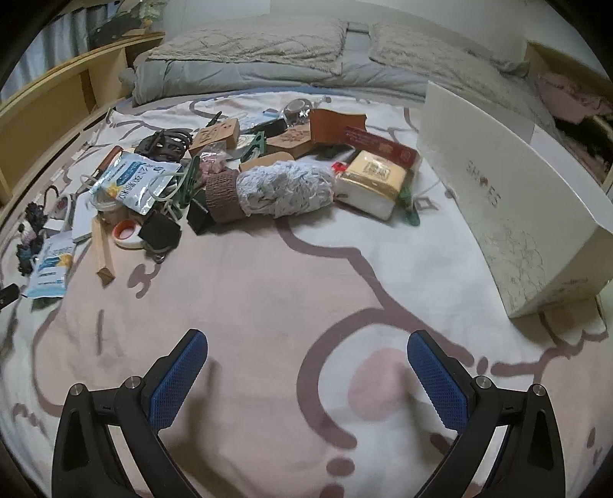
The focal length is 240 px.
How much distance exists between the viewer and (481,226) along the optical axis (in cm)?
18.5

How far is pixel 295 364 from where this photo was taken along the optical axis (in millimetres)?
122

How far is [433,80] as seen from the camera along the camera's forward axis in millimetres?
533

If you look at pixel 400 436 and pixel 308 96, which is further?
pixel 308 96

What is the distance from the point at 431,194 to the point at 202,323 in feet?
0.834

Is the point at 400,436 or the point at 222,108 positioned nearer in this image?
the point at 400,436

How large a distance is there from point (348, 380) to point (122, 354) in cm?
14.6

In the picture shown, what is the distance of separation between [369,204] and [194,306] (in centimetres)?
15.8

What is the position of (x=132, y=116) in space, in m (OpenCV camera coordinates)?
(-0.411, -0.344, 0.354)

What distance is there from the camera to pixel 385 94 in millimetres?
587

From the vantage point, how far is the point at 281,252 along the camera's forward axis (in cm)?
17.2

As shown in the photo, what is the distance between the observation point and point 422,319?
0.141 metres

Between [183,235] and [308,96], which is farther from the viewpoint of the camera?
[308,96]

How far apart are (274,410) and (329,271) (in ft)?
0.316

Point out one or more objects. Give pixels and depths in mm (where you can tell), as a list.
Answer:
- brown cuff (222, 197): 164 mm
- white cardboard box (510, 199)
- folded grey duvet (246, 75): 538 mm
- yellow box (374, 184): 188 mm

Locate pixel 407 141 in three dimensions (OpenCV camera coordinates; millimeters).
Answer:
(159, -198, 323)

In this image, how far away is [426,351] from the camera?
85mm

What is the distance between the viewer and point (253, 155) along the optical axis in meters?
0.253
